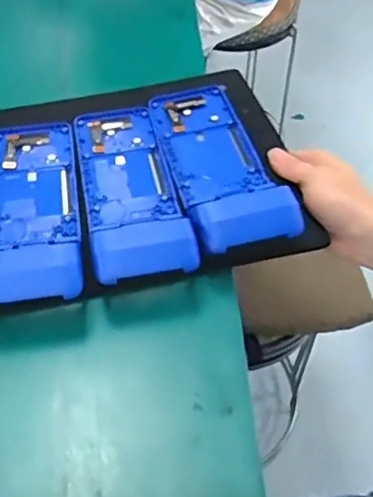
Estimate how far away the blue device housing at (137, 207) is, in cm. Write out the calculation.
Endpoints: (119, 109), (147, 276)
Actual size ≈ 15.4 cm
Size in pixels = sqrt((147 - 119)^2 + (276 - 109)^2) = 169 px
Focal length ≈ 550 px
Distance = focal length * actual size / size in pixels = 550 * 15.4 / 169 = 50.1 cm
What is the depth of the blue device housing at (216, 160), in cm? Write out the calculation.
Endpoints: (191, 89), (259, 242)
Actual size ≈ 15.7 cm
Size in pixels = sqrt((259 - 191)^2 + (242 - 89)^2) = 167 px
Distance = focal length * actual size / size in pixels = 550 * 15.7 / 167 = 51.7 cm
